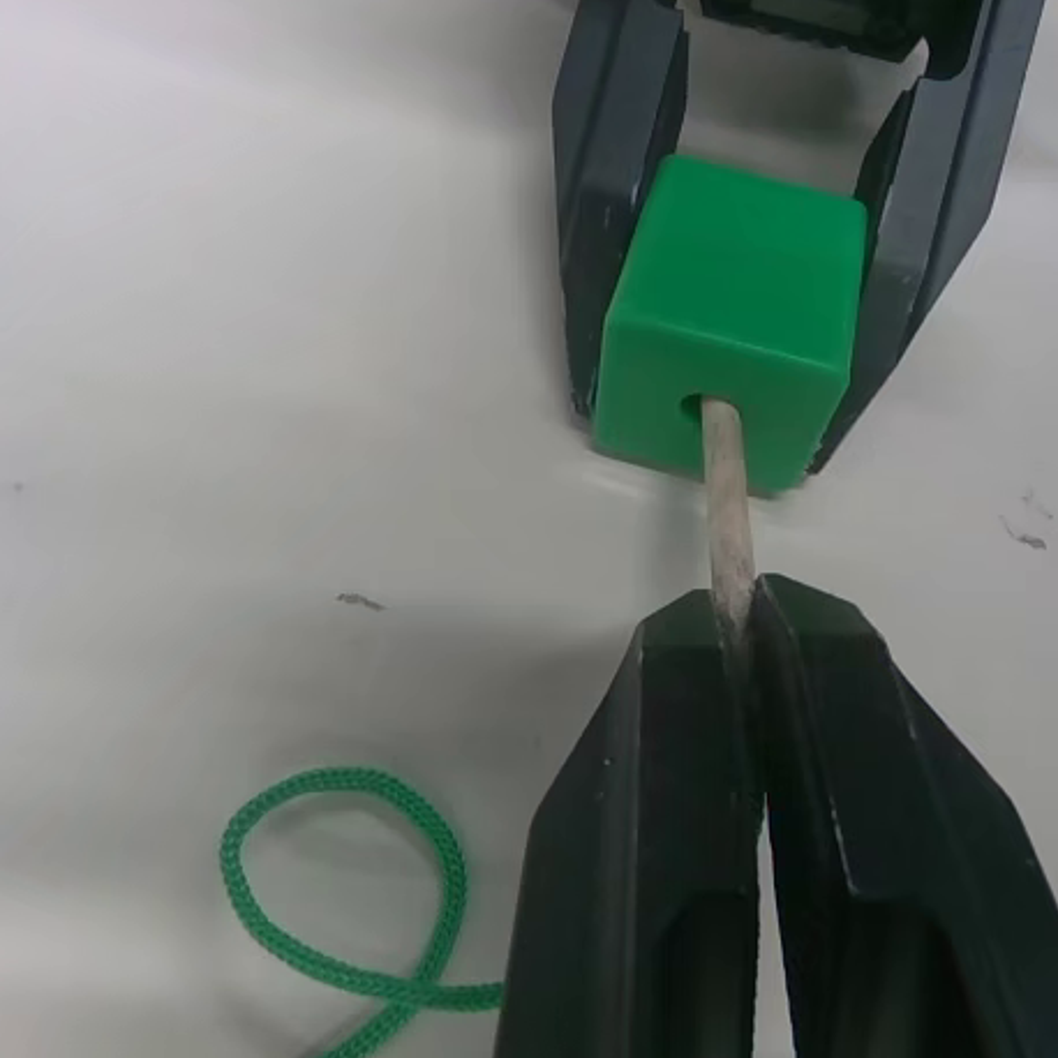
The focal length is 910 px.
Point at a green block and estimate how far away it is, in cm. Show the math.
Position in the image: (735, 301)
Endpoints: (615, 298), (851, 357)
Apparent size = √((851 − 615)² + (357 − 298)²) = 243 px
True size ≈ 2.9 cm
Distance = focal length × true size / apparent size = 910 × 2.9 / 243 = 10.9 cm
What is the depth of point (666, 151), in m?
0.124
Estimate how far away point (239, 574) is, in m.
0.118
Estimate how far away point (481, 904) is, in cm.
10.7
